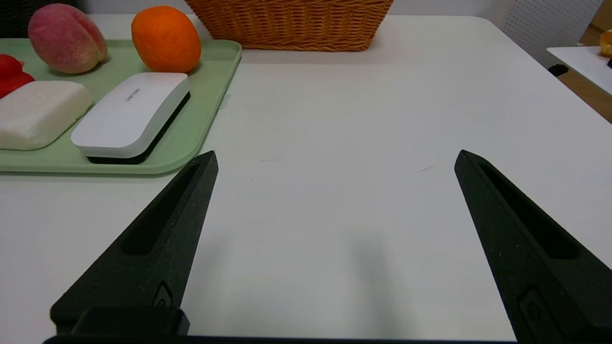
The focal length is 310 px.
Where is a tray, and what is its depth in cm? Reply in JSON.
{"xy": [58, 158], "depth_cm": 26.3}
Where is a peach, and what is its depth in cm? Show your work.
Position in the image: (64, 35)
Edges: (39, 57), (91, 20)
Span in pixels = √((91 − 39)² + (57 − 20)²) = 64 px
Physical span ≈ 7.1 cm
Distance = focal length × physical span / span in pixels = 310 × 7.1 / 64 = 34.4 cm
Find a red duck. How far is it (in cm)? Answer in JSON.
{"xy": [13, 78], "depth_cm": 32.9}
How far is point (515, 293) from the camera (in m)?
0.086
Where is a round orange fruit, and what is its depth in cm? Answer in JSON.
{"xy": [164, 34], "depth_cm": 32.7}
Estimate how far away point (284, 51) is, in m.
0.444
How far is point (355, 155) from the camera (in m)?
0.270
